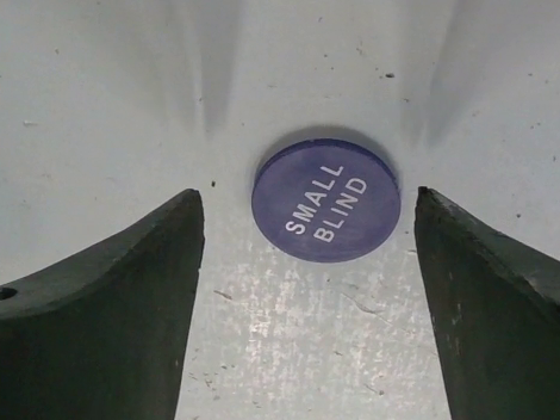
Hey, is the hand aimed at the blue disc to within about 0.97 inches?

yes

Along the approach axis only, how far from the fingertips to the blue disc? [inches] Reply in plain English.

Approximately 0.3 inches.

